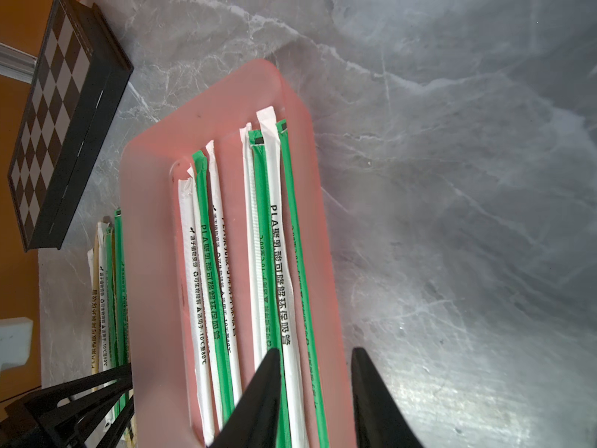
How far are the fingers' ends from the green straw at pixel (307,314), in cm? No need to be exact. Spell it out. Six centimetres.
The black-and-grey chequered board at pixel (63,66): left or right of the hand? Left.
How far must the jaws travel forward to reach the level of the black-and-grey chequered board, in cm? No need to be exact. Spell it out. Twenty-nine centimetres.
